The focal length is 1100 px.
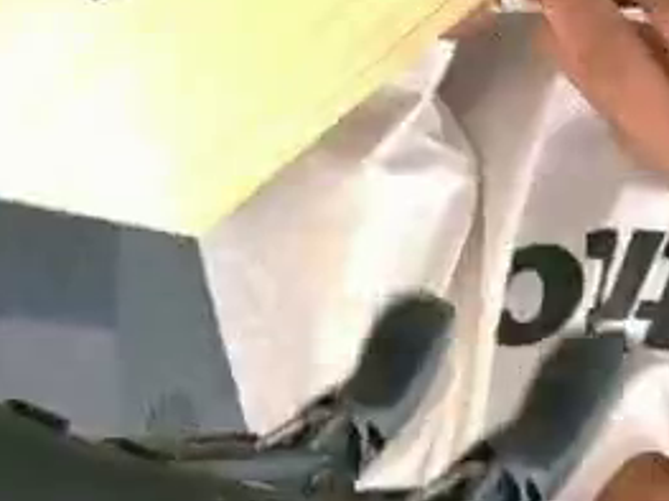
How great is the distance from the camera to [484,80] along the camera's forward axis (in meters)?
0.63

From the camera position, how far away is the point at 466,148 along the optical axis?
1.948 feet

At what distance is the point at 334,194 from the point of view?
21.96 inches

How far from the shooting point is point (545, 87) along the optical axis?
2.086ft

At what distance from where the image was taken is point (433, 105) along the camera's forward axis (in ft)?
1.85

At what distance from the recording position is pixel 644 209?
0.67m

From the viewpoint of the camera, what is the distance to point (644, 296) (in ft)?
2.19
